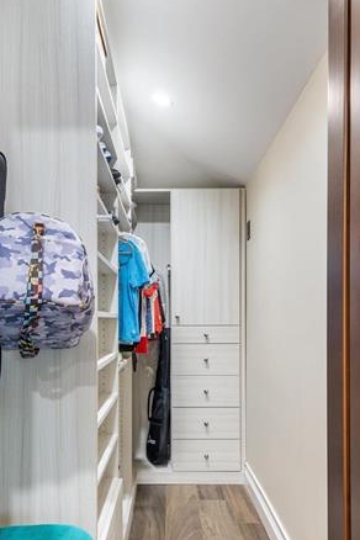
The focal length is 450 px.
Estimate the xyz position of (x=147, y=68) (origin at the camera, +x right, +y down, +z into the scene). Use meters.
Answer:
(-0.16, -0.98, 2.33)

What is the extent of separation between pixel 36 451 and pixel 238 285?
226 cm

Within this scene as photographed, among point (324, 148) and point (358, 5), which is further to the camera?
point (324, 148)

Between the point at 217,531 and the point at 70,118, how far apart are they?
89.4 inches

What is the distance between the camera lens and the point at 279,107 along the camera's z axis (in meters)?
2.30

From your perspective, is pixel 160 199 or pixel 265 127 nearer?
pixel 265 127

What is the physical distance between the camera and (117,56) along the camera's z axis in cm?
230

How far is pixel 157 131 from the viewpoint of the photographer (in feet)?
9.76

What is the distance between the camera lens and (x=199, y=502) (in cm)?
287

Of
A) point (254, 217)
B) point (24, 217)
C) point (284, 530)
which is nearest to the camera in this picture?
point (24, 217)

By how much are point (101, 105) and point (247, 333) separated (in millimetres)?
2110

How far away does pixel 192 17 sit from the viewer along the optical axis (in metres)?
1.91

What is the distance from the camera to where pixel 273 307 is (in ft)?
8.39

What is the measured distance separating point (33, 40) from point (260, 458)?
98.9 inches

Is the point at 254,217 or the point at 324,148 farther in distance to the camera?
the point at 254,217

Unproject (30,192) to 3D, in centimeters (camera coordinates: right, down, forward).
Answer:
(-49, -25, 152)

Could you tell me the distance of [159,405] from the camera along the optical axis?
3284 millimetres

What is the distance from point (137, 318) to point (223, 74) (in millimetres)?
1235

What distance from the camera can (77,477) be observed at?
4.60 ft

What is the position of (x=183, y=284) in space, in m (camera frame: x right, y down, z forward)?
(0.02, 0.12, 3.40)

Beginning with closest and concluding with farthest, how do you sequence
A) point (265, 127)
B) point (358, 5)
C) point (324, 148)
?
point (358, 5)
point (324, 148)
point (265, 127)

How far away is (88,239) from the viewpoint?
150 centimetres

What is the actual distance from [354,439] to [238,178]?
114 inches
